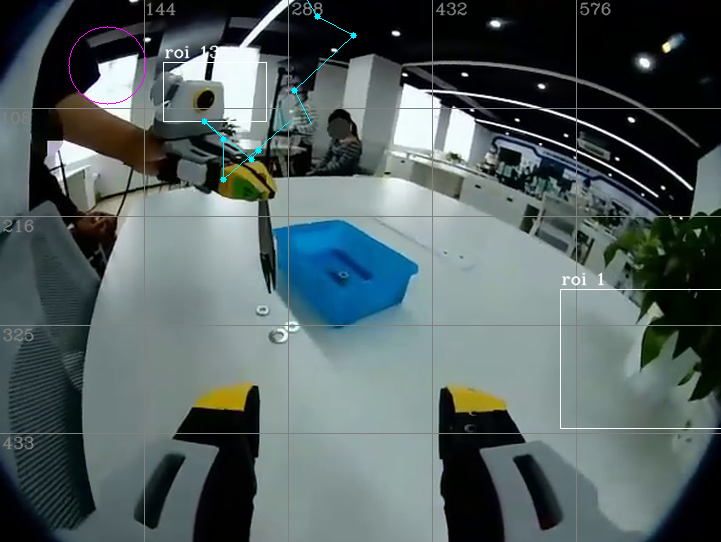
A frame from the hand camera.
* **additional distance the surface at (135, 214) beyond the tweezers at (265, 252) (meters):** 0.227
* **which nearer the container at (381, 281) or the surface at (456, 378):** surface at (456, 378)
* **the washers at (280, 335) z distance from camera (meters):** 0.244
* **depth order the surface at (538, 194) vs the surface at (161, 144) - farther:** surface at (538, 194)
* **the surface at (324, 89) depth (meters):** 3.882
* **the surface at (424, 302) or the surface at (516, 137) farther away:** surface at (516, 137)
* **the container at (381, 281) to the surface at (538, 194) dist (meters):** 5.763
